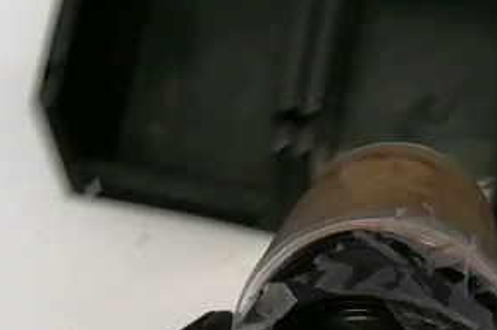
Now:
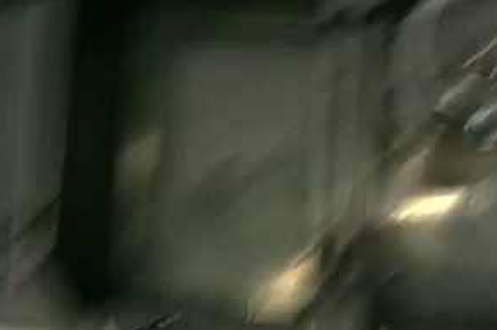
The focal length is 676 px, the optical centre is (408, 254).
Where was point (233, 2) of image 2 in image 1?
out of view
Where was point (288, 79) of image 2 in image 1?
[489, 35]
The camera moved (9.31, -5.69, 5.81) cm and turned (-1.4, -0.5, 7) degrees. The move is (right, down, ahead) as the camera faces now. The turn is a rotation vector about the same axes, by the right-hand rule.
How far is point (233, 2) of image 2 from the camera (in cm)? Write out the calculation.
In image 1: out of view, so can't triangulate
Depth by eye ≈ 32.9 cm
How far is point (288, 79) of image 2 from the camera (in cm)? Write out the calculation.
In image 1: (489, 35)
Lens distortion: small
With the camera's turn undone = (489, 35) rotated by (1.4, 0.5, -7) degrees = (467, 8)
Shift in x = 467 − 288 = 179 px
Pixels from centre = 467 − 408 = 59 px
Depth = (focal length × move right − pixels from centre × move ahead) / shift = (676 × 9.31 − 59 × 5.81) / 179 = (6293.56 − 342.79) / 179 = 5950.77 / 179 = 33.2 cm
